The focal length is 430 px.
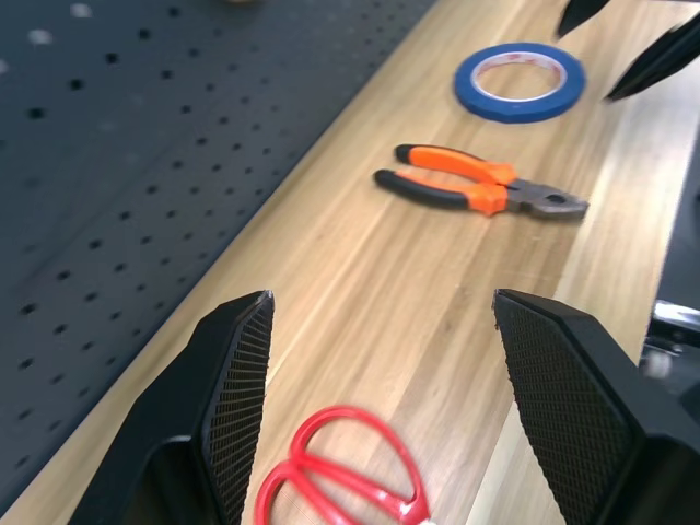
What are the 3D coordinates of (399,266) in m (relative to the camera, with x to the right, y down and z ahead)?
(0.034, 0.001, 0.301)

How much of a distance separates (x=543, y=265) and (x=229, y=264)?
0.222 metres

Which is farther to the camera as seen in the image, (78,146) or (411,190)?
(411,190)

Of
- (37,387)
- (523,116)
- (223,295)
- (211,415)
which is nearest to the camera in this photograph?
(211,415)

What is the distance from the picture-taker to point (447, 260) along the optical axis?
0.296 m

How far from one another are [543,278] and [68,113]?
280 millimetres

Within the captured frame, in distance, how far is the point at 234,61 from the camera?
0.893ft

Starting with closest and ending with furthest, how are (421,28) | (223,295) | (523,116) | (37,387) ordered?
(37,387)
(223,295)
(523,116)
(421,28)

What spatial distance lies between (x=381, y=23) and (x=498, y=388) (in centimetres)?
35.2

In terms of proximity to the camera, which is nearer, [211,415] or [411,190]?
[211,415]

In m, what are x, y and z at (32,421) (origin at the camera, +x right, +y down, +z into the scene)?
(-0.187, 0.093, 0.250)

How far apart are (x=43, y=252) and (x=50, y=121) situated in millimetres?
65

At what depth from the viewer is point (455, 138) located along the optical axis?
366 millimetres

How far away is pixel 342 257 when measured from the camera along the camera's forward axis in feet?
1.028

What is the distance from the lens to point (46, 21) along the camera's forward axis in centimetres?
17.9

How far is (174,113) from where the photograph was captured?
0.249 metres

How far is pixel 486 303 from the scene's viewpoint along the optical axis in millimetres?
274

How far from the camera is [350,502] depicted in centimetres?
22.7

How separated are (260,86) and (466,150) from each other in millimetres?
170

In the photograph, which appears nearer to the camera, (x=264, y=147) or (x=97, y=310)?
(x=97, y=310)

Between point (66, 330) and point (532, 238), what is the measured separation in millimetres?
297

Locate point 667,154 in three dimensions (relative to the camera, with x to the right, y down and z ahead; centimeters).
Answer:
(23.7, -8.2, 31.7)

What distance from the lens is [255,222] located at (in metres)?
0.345
